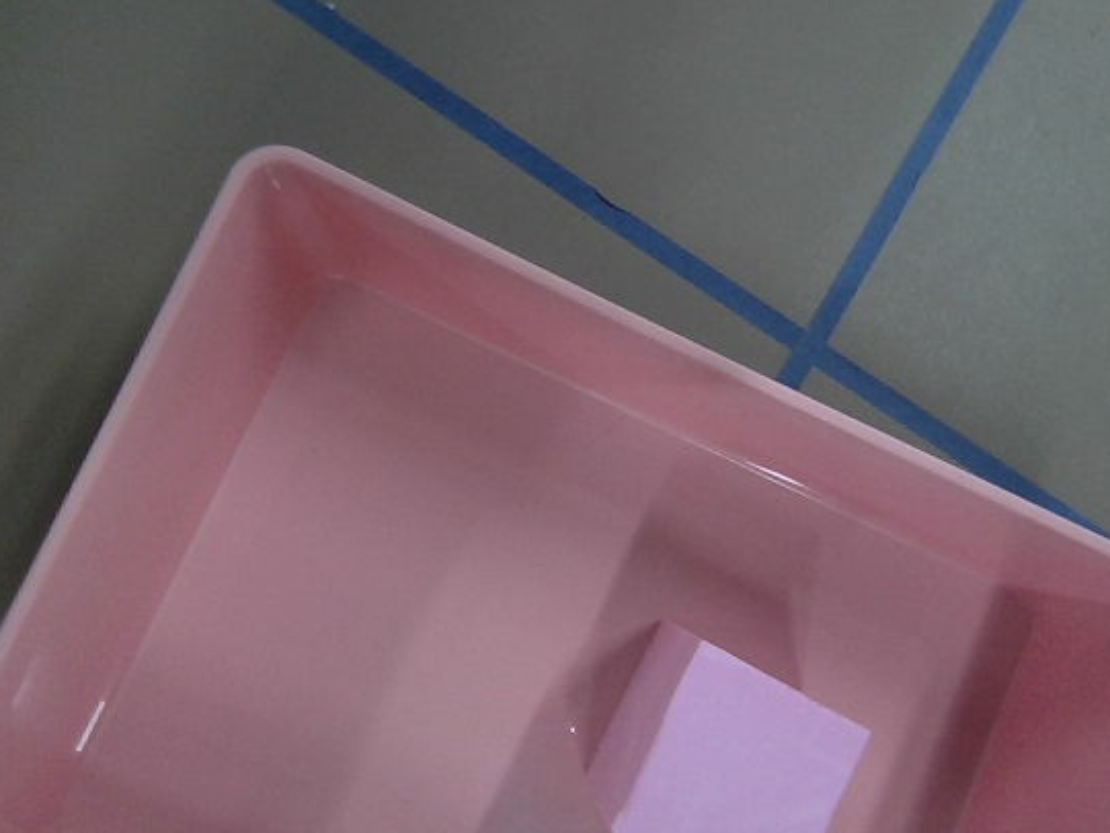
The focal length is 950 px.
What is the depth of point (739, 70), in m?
0.38
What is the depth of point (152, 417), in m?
0.26
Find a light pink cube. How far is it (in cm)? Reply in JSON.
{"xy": [731, 786], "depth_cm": 29.4}
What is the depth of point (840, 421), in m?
0.27
